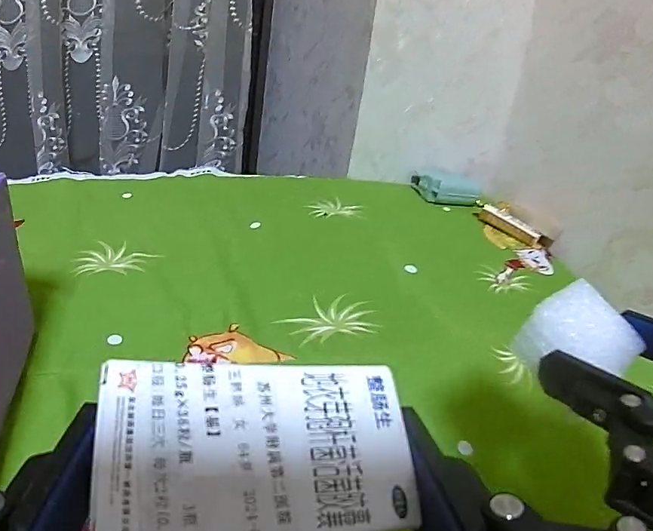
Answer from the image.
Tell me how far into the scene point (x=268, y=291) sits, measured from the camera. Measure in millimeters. It's roughly 353 mm from the lens.
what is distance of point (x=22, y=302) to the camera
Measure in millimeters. About 230 mm from the camera.
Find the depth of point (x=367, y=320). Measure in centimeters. It's roughly 34.6 cm from the lens.
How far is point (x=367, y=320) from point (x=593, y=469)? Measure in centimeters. My estimate is 20.4 cm.
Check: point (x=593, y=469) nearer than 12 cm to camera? no
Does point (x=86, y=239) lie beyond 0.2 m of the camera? yes
